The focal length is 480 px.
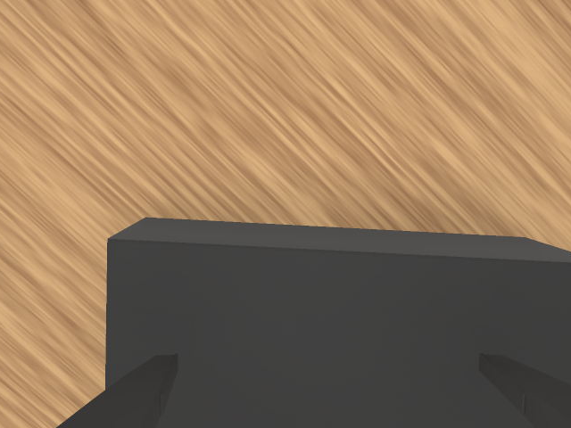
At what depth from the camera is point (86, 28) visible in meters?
0.190

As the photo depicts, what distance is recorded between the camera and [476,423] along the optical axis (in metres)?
0.162

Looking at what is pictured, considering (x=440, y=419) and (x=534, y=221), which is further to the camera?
(x=534, y=221)

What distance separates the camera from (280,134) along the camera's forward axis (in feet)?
0.653

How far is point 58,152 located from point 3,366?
0.096 meters

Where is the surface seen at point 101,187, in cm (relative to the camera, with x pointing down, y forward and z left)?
(-1.1, 19.8, 7.7)

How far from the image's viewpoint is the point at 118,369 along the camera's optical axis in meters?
0.153

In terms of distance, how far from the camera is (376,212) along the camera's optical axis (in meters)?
0.205

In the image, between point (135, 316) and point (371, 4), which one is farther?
point (371, 4)

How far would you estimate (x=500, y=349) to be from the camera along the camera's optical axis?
16.0 centimetres

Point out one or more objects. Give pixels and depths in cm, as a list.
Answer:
- box [345, 322]: 15.6 cm

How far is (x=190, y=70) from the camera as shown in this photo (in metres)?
0.194

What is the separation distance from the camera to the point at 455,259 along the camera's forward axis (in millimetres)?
155

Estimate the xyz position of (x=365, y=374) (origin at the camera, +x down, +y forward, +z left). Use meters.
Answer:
(0.052, 0.158, -0.026)

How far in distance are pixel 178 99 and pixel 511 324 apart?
5.80 inches

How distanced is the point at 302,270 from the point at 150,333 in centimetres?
5.2

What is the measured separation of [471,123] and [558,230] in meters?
0.060
